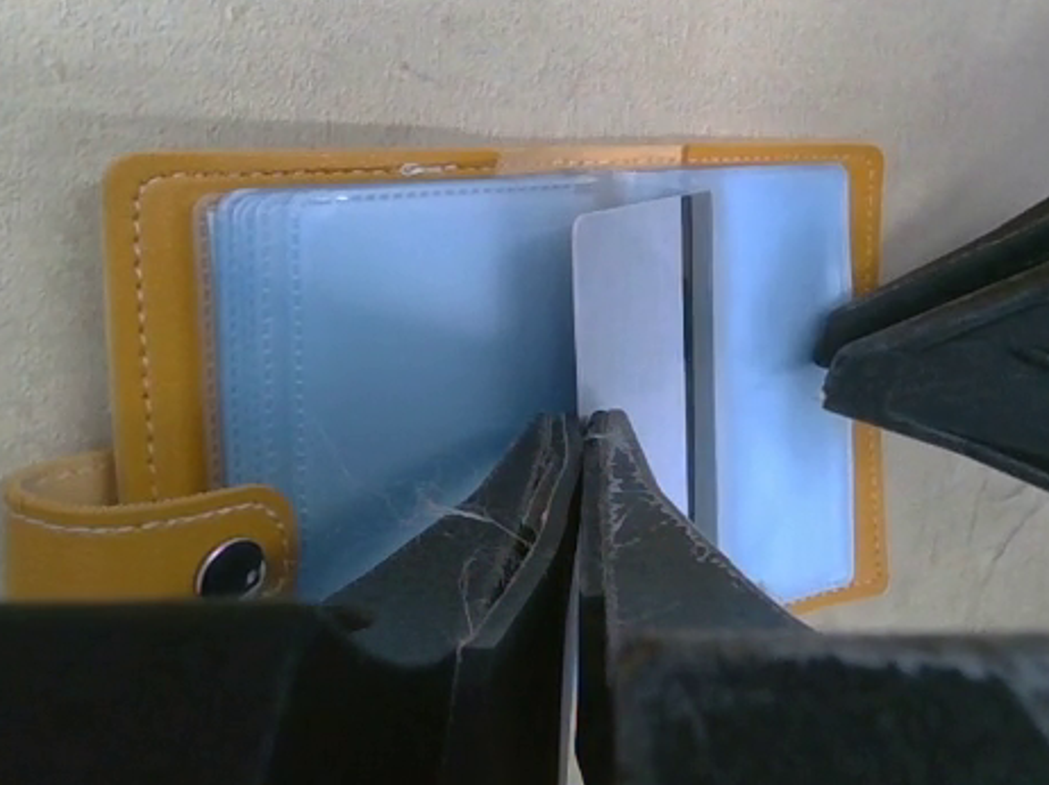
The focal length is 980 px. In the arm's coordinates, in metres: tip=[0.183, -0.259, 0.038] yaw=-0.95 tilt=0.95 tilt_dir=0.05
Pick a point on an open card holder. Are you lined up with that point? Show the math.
Open card holder: at (157, 307)
Spot straight below the gripper: (494, 403)
Gap right in the picture ≈ -0.055 m
Gap up in the picture ≈ 0.021 m
Picture right, in the arm's axes = (cos(yaw), sin(yaw)) = (cos(-0.95), sin(-0.95)) = (0.582, -0.813)
Picture up, in the arm's axes = (-sin(yaw), cos(yaw)) = (0.813, 0.582)
Move = gap right × picture right + gap up × picture up = -0.055 × (0.582, -0.813) + 0.021 × (0.813, 0.582) = (-0.015, 0.057) m
New position = tip + move = (0.183, -0.259) + (-0.015, 0.057) = (0.168, -0.202) m
Distance to move = √((-0.015)² + 0.057²) = 0.059 m
Lined up (within 0.02 m)? 0.059 ≥ 0.02, so no
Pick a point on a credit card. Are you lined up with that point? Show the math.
Credit card: at (634, 311)
Spot straight below the gripper: (494, 403)
Gap right in the picture ≈ 0.020 m
Gap up in the picture ≈ 0.016 m
Picture right, in the arm's axes = (cos(yaw), sin(yaw)) = (cos(-0.95), sin(-0.95)) = (0.582, -0.813)
Picture up, in the arm's axes = (-sin(yaw), cos(yaw)) = (0.813, 0.582)
Move = gap right × picture right + gap up × picture up = 0.020 × (0.582, -0.813) + 0.016 × (0.813, 0.582) = (0.025, -0.007) m
New position = tip + move = (0.183, -0.259) + (0.025, -0.007) = (0.208, -0.266) m
Distance to move = √(0.025² + (-0.007)²) = 0.026 m
Lined up (within 0.02 m)? 0.026 ≥ 0.02, so no
